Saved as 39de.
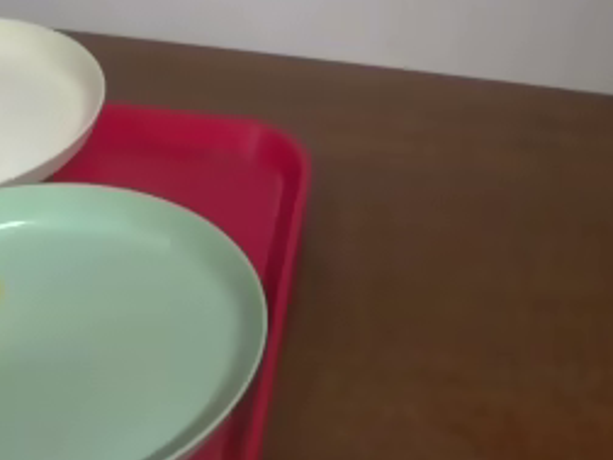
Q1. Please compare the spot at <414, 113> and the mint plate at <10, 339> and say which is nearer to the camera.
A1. the mint plate at <10, 339>

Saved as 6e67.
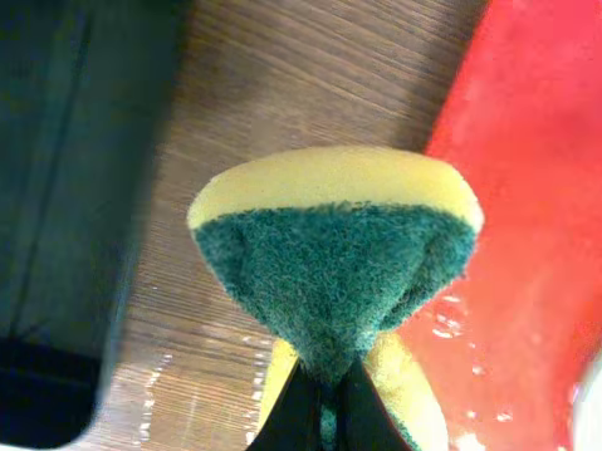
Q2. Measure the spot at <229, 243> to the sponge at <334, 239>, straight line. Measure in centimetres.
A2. 1.9 cm

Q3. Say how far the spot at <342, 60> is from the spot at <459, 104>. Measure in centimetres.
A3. 6.6 cm

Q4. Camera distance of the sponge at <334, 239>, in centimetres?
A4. 7.0 cm

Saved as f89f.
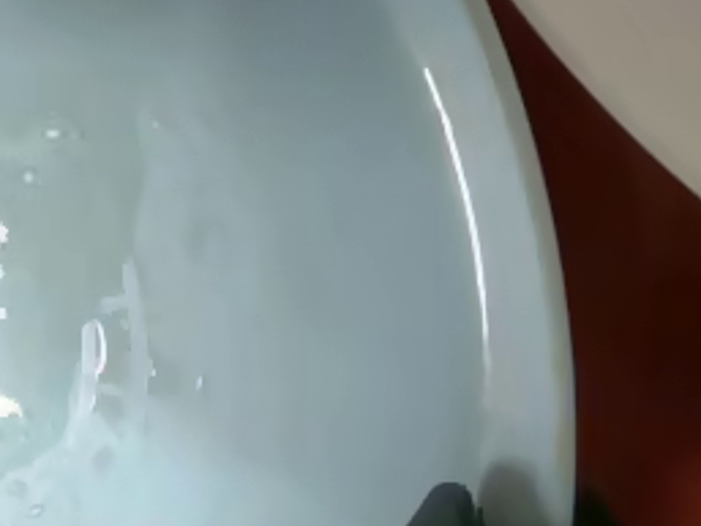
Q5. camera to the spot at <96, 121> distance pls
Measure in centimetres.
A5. 10.7 cm

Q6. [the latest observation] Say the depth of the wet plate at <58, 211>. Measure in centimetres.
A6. 11.2 cm

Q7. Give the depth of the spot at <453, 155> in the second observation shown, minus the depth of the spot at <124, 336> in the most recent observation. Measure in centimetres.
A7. 10.4 cm

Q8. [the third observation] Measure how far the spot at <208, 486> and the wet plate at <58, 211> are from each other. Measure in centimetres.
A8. 3.7 cm

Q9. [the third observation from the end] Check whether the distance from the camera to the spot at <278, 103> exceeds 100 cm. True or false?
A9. false

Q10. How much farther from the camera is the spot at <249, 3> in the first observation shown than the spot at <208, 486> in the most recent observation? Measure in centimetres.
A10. 48.9 cm

